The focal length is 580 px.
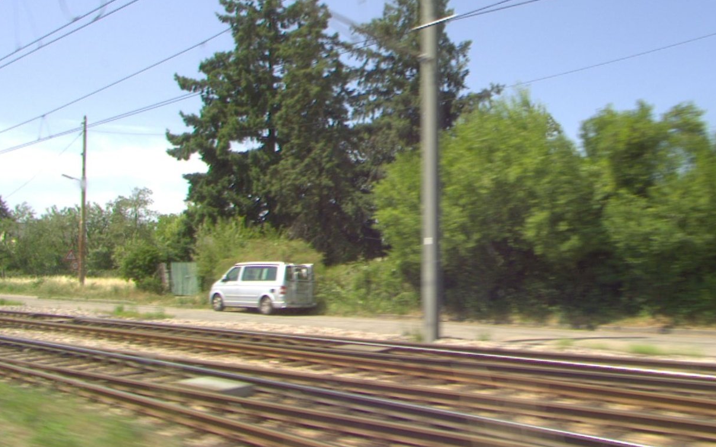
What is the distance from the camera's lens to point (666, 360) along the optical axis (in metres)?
9.16

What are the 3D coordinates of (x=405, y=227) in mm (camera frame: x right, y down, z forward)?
(1707, 121, 20462)

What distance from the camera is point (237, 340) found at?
13.8 m

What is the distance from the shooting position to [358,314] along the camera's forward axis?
21763 millimetres

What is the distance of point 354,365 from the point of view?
31.1 feet

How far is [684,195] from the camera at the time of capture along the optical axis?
1447 centimetres

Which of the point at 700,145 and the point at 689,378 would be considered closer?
the point at 689,378

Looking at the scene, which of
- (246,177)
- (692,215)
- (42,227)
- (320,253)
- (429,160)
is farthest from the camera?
(42,227)

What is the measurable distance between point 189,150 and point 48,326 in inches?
958

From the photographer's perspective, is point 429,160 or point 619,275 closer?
point 429,160

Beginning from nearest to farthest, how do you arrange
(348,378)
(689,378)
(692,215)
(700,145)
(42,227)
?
(689,378)
(348,378)
(692,215)
(700,145)
(42,227)

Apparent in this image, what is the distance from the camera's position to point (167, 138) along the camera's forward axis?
139 ft

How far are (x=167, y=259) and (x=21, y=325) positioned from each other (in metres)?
18.0

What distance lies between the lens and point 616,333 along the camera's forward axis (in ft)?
49.1

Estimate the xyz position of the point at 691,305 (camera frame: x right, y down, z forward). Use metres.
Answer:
(9.16, 2.14, 14.81)

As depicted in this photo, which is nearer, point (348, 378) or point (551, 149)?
point (348, 378)

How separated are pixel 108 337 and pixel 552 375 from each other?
11149 mm

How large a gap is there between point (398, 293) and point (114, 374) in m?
13.2

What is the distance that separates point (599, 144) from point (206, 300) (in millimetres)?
19344

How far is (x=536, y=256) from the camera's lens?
19.3 meters

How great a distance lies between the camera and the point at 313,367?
9677mm

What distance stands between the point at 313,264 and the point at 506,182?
38.3 feet

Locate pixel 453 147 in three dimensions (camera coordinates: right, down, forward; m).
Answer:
(2.97, -2.28, 18.09)
